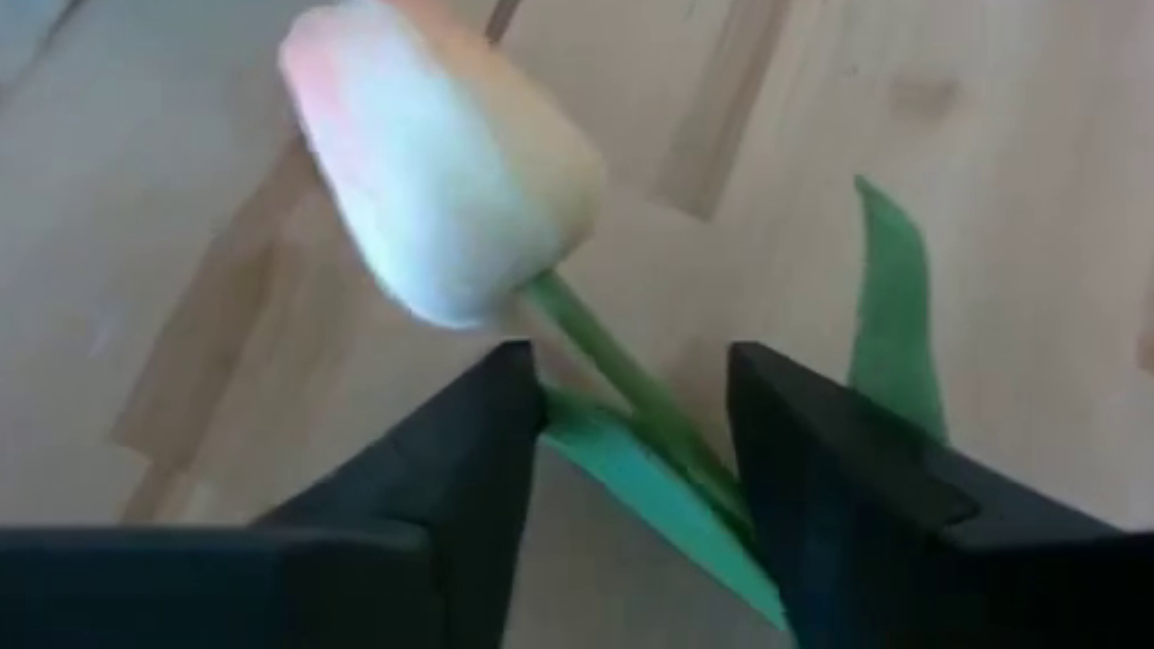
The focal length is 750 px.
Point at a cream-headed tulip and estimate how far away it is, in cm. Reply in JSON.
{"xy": [463, 169], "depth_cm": 7.8}
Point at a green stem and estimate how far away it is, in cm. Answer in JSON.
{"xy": [667, 429], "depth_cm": 9.8}
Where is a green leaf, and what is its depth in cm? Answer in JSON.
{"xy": [893, 373], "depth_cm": 11.1}
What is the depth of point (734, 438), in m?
0.101
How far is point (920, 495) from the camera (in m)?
0.063
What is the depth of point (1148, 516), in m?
0.118
